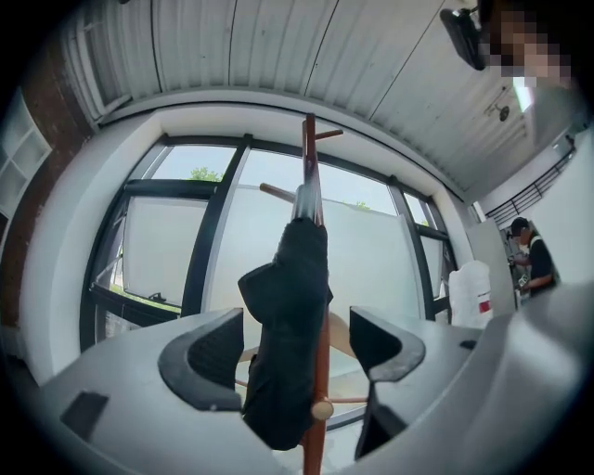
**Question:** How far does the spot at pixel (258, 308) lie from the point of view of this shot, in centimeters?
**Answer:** Roughly 12.7 centimeters.

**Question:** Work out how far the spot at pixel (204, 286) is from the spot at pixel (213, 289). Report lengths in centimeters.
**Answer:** Straight line: 10.5 centimeters.

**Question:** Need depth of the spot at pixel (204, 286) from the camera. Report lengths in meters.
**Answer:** Estimated at 0.566 meters.

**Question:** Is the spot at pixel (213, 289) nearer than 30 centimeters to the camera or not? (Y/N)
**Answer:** N.

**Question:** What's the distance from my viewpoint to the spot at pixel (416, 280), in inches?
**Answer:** I'd say 38.3 inches.

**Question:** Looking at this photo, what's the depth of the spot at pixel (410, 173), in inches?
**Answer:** The camera is 51.5 inches from the spot at pixel (410, 173).

